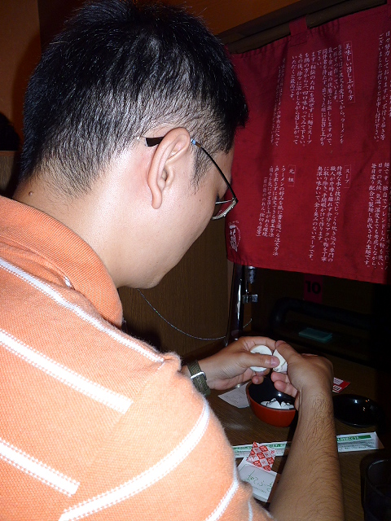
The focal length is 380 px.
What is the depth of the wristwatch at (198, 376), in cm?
61.7
